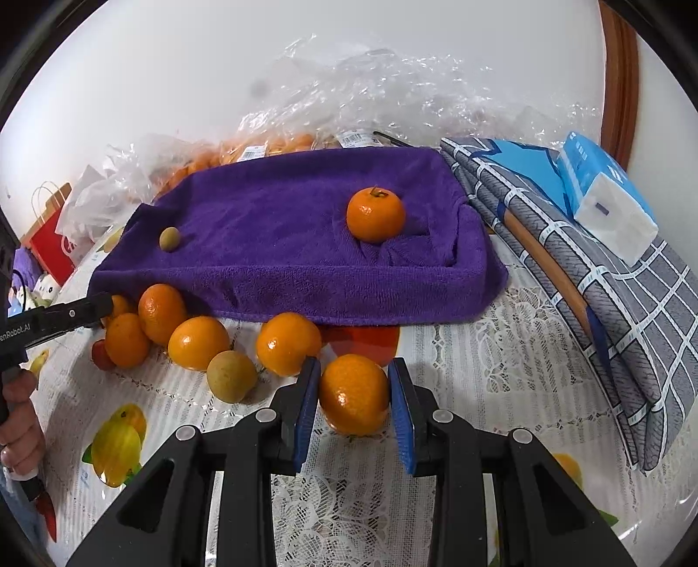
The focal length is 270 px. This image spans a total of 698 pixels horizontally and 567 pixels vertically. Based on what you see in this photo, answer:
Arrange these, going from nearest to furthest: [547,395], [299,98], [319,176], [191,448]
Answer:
[191,448]
[547,395]
[319,176]
[299,98]

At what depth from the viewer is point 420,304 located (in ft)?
0.449

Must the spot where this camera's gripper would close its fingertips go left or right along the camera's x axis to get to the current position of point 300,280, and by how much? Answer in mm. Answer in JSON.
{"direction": "left", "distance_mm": 29}

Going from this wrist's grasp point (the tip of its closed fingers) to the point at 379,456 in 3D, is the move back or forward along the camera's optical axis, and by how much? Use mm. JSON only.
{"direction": "back", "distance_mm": 23}

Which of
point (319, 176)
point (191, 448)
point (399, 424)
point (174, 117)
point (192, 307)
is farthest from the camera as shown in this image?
point (174, 117)

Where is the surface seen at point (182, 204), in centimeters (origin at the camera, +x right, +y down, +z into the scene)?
(-22.2, -11.9, 28.0)

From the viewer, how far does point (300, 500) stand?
9.3 cm

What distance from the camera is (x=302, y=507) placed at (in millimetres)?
90

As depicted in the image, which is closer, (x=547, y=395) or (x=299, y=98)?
(x=547, y=395)

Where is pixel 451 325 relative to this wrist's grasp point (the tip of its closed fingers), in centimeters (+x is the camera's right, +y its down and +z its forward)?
(5.5, -2.0, 2.0)

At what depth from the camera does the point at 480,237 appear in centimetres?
14.6

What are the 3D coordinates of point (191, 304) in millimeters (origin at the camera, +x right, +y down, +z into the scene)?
(-111, 5, 159)

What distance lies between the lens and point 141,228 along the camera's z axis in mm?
227

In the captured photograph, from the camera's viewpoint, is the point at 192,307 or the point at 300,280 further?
the point at 192,307

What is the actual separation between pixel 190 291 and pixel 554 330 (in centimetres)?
23.5

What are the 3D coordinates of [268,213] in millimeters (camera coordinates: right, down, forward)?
(-86, -83, 249)

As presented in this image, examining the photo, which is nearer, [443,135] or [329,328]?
[329,328]

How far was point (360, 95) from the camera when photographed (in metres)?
0.319

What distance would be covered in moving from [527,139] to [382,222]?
0.337m

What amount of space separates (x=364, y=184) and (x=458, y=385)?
0.219m

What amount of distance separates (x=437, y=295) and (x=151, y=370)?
0.625 feet

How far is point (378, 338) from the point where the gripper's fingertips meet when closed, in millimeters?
27

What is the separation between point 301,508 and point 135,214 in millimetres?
321

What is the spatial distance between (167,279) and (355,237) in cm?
13.9

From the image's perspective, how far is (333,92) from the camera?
0.327 meters

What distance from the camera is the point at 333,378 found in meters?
0.100

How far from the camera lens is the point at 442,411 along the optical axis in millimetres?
79
